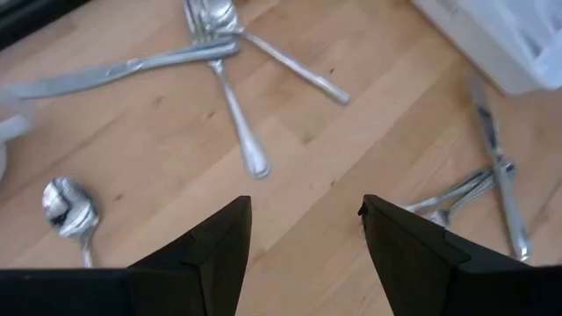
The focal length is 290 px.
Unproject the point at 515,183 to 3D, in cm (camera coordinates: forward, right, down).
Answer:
(32.9, 27.1, 2.6)

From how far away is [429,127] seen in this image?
1.066ft

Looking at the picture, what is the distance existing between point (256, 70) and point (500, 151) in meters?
0.29

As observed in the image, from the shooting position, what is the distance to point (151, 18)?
0.29m

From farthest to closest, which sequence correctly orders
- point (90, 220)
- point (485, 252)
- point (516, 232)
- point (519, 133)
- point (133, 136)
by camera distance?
point (519, 133) > point (516, 232) > point (133, 136) > point (90, 220) > point (485, 252)

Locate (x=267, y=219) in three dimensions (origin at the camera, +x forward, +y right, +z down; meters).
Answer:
(0.271, -0.015, 0.056)

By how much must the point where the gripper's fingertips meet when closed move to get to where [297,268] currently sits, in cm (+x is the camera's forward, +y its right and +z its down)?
(15.7, 0.3, 8.2)

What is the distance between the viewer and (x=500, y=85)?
35.1cm

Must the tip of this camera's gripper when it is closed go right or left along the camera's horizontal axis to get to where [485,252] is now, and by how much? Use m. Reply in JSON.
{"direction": "right", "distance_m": 0.036}

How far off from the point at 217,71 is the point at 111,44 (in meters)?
0.11

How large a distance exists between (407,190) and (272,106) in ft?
0.56

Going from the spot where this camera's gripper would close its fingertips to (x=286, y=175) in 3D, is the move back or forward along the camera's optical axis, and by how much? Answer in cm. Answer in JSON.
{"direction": "forward", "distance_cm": 17.4}

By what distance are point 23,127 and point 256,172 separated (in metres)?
0.20

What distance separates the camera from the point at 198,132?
277mm

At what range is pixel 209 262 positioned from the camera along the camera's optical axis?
64 millimetres

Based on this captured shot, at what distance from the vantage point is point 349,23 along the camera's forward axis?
1.102 ft

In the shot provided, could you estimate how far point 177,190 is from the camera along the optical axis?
26.3cm

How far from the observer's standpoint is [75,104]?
0.859ft

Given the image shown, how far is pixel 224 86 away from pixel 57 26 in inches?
6.64

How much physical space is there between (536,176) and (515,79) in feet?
0.39

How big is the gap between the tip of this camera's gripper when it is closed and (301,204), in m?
0.17

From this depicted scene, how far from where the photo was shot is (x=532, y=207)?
32.6 cm

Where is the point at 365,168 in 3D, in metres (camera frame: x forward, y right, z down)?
(0.300, 0.087, 0.009)

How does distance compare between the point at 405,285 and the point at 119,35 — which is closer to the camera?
the point at 405,285

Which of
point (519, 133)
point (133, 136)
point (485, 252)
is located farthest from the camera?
point (519, 133)

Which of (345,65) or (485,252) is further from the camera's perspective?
(345,65)

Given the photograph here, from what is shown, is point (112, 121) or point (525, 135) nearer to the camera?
point (112, 121)
